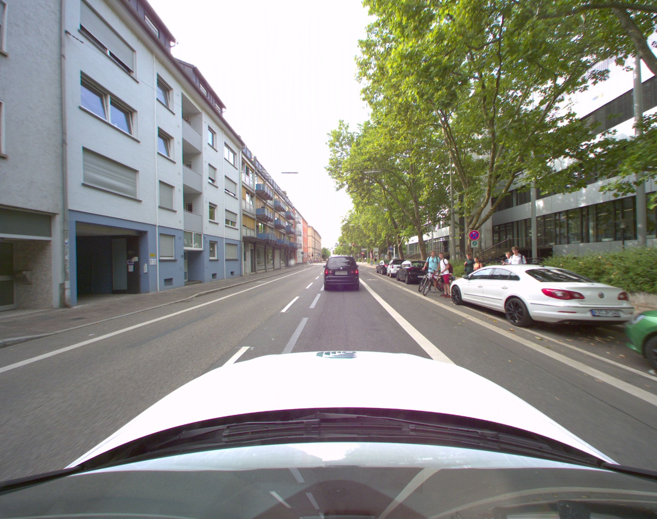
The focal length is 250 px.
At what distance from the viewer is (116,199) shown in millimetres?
10375

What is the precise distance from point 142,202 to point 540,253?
32011 mm

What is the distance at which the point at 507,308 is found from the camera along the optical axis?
19.6 feet

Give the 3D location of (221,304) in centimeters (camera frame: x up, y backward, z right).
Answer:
(-170, -903, -409)

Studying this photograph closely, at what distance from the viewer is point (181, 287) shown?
1427 centimetres

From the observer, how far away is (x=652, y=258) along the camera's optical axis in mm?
6358

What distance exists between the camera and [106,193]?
9.86m

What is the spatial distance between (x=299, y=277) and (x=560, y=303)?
1869cm

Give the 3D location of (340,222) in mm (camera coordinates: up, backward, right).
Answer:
(8396, -59514, 1750)

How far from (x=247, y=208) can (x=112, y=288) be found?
1506 cm

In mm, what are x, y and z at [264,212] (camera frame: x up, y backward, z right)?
(5122, -28115, -7808)

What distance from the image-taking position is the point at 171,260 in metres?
13.5

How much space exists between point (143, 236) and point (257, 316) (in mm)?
9243

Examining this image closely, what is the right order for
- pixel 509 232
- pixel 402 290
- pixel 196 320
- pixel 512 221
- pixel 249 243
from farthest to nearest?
1. pixel 509 232
2. pixel 512 221
3. pixel 249 243
4. pixel 402 290
5. pixel 196 320

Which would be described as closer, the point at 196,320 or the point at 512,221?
the point at 196,320

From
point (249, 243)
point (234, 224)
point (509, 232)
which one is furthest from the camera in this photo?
point (509, 232)

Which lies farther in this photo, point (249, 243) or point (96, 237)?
point (249, 243)

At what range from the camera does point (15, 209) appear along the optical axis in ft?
23.4

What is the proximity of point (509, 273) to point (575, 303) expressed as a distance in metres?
1.49

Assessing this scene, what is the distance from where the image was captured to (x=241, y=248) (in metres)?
23.1

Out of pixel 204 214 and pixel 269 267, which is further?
pixel 269 267

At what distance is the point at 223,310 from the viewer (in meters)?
7.98

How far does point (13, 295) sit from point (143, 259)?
4284mm
